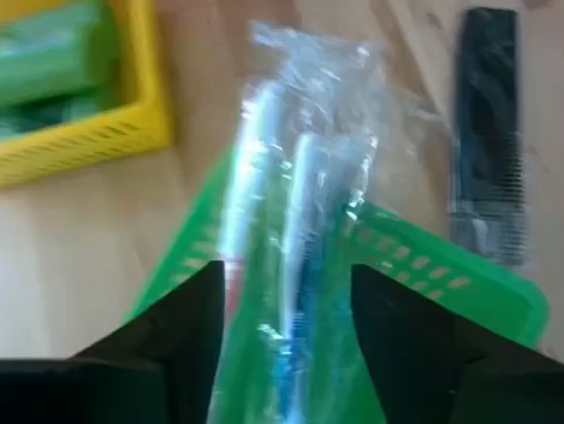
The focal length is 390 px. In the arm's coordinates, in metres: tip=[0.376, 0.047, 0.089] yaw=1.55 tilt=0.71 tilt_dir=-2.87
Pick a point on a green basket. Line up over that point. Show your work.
Green basket: at (434, 258)
Going straight down, the gripper lands at: (301, 296)
Gap right in the image: about 0.043 m
Gap up in the image: about 0.011 m
Image right, in the arm's axes = (cos(yaw), sin(yaw)) = (cos(1.55), sin(1.55)) = (0.021, 1.000)
Image up, in the arm's axes = (-sin(yaw), cos(yaw)) = (-1.000, 0.021)
Move = gap right * image right + gap up * image up = 0.043 * (0.021, 1.000) + 0.011 * (-1.000, 0.021) = (-0.010, 0.043) m
Goal = tip + move = (0.376, 0.047) + (-0.010, 0.043) = (0.366, 0.090) m
Length of the move = sqrt((-0.010)^2 + 0.043^2) = 0.044 m
Lined up to begin with (within 0.02 m)? 0.044 >= 0.02, so no
